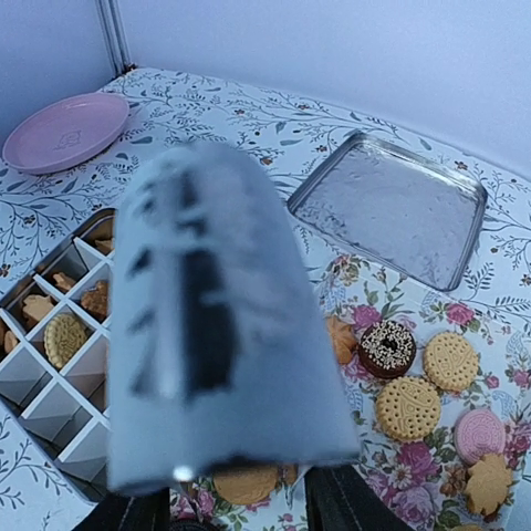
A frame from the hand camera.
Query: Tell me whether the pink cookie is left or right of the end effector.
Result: Right.
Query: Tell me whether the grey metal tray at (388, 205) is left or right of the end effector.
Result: Right.
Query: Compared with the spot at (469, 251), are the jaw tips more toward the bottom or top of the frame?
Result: Bottom.
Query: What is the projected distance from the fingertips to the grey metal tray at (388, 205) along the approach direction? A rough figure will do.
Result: Around 30 centimeters.
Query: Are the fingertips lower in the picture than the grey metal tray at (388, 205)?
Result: Yes.
